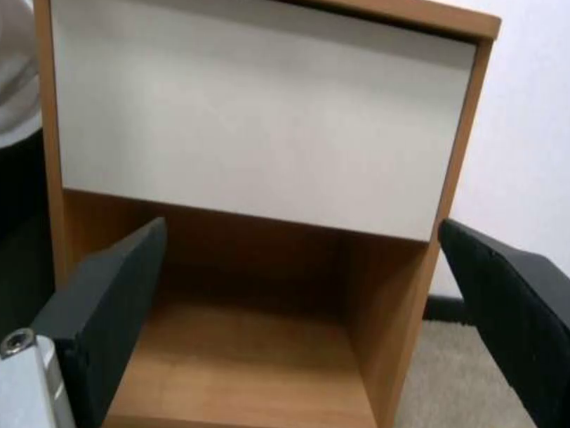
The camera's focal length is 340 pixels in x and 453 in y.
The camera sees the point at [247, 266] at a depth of 67.4 cm.
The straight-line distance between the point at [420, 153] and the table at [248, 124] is 16.8 cm.
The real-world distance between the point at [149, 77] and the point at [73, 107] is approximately 7.8 cm.
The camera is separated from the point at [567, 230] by 79.8 cm.
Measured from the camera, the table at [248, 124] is 32.5 cm away.
